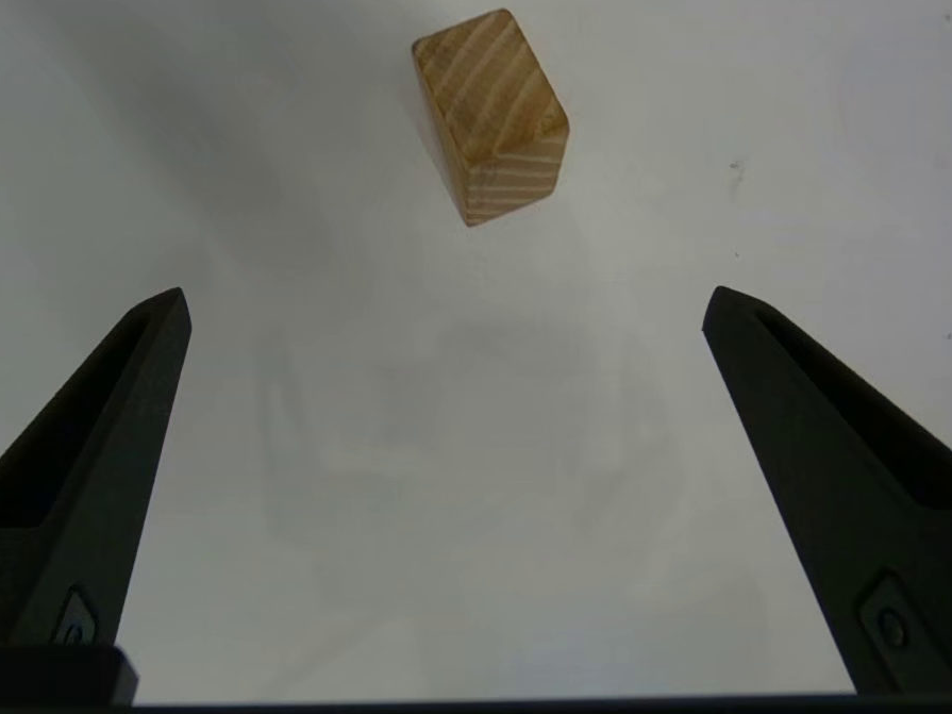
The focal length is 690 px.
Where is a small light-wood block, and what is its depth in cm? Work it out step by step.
Location: (498, 114)
Edge pixels: (466, 21), (526, 204)
Span in pixels = √((526 - 466)² + (204 - 21)²) = 193 px
Actual span ≈ 4.7 cm
Depth = focal length × actual span / span in pixels = 690 × 4.7 / 193 = 16.8 cm
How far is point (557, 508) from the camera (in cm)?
23.7
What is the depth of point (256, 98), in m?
0.16
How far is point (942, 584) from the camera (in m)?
0.07
